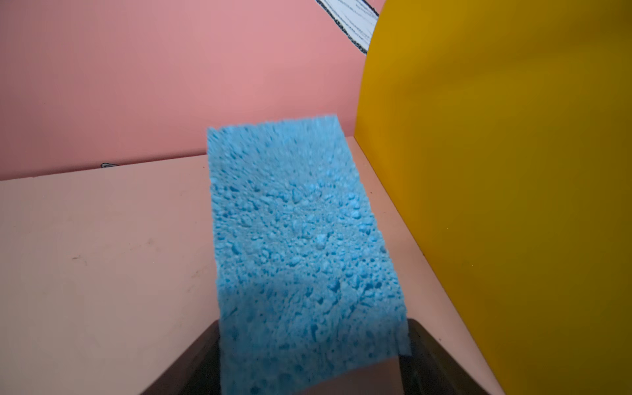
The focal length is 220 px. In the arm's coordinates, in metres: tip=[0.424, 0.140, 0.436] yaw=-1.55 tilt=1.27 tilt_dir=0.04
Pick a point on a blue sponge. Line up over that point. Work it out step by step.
Blue sponge: at (275, 250)
Going straight down, the gripper lands at: (310, 331)
Error right in the picture ≈ -0.014 m
Error up in the picture ≈ 0.024 m
Picture right, in the arm's axes = (cos(yaw), sin(yaw)) = (cos(-1.55), sin(-1.55)) = (0.021, -1.000)
Picture up, in the arm's axes = (-sin(yaw), cos(yaw)) = (1.000, 0.021)
Move = error right × picture right + error up × picture up = -0.014 × (0.021, -1.000) + 0.024 × (1.000, 0.021) = (0.024, 0.015) m
Goal = tip + move = (0.424, 0.140) + (0.024, 0.015) = (0.448, 0.155) m
Distance to move = √(0.024² + 0.015²) = 0.028 m
Already lined up (within 0.02 m)? 0.028 ≥ 0.02, so no
